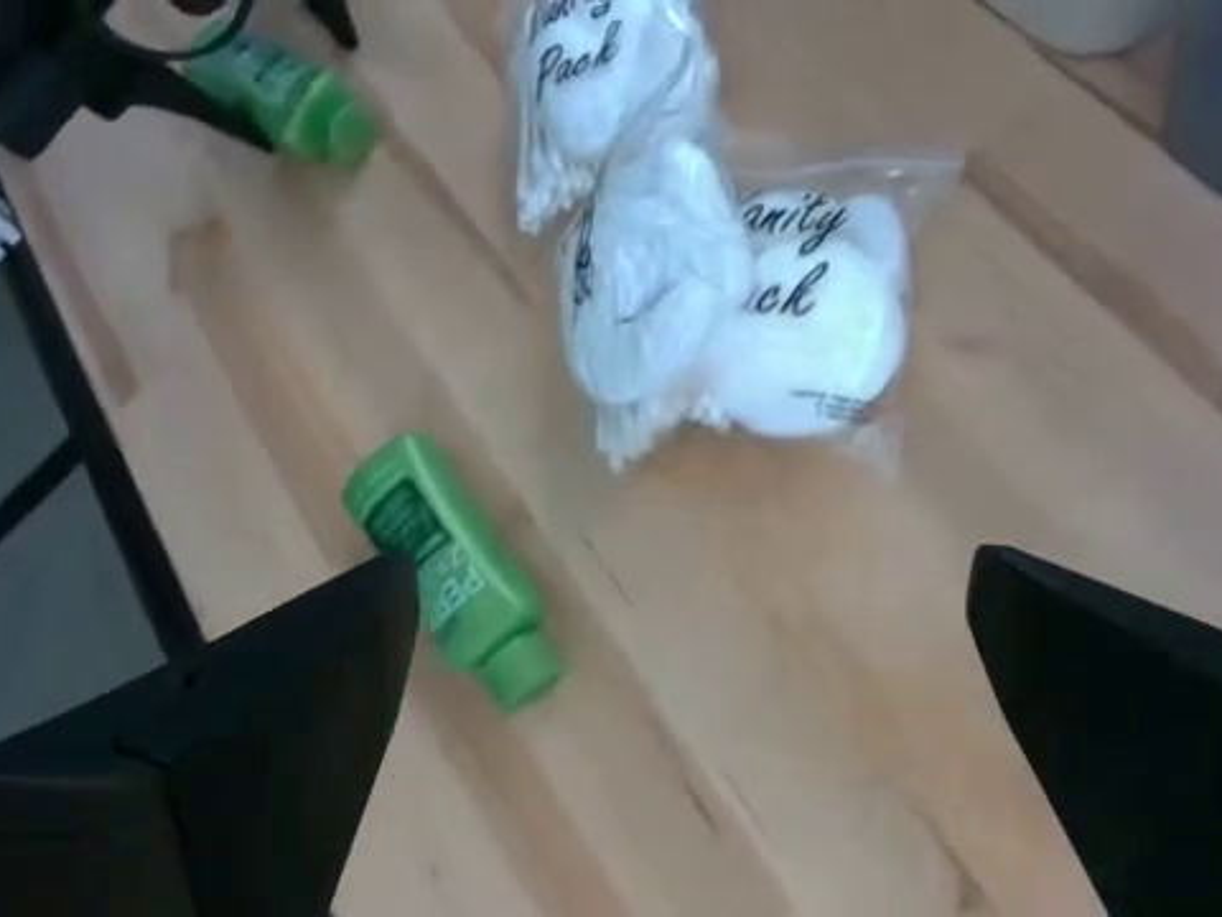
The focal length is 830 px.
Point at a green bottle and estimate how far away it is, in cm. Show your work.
Location: (411, 505)
Endpoints: (377, 454), (538, 696)
Span in the image = √((538 - 377)² + (696 - 454)²) = 291 px
Real span ≈ 9.8 cm
Depth = focal length × real span / span in the image = 830 × 9.8 / 291 = 28.0 cm
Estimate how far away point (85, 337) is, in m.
0.39
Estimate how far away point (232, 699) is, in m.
0.07
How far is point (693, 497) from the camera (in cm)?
27.1
